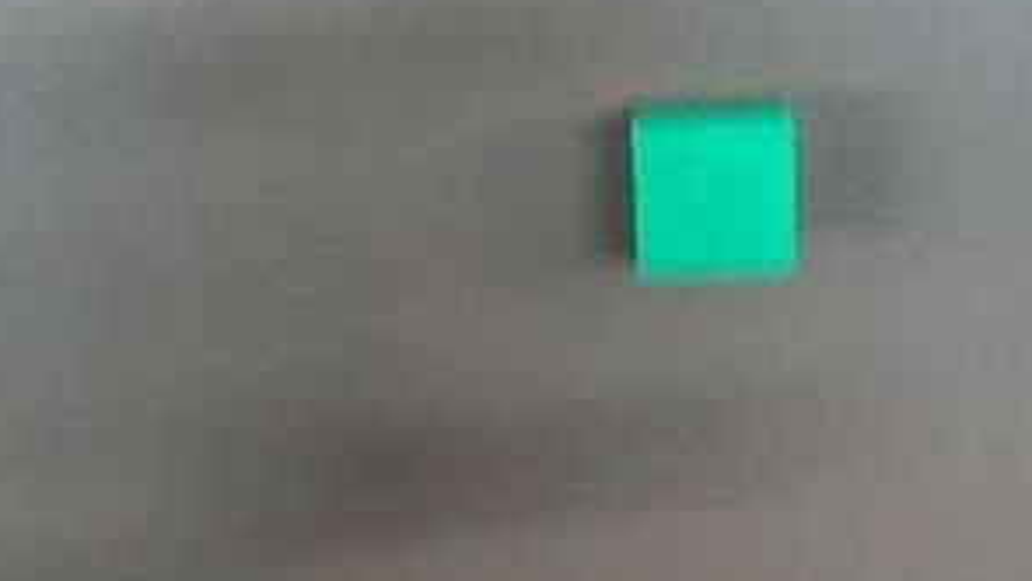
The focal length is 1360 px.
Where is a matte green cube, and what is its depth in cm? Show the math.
Position in the image: (715, 162)
Edge pixels: (634, 192), (795, 192)
Apparent size = 795 - 634 = 161 px
Actual size ≈ 3.6 cm
Depth = focal length * actual size / apparent size = 1360 * 3.6 / 161 = 30.4 cm
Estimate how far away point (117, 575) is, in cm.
38.3
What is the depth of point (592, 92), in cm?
32.6
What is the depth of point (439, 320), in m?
0.350
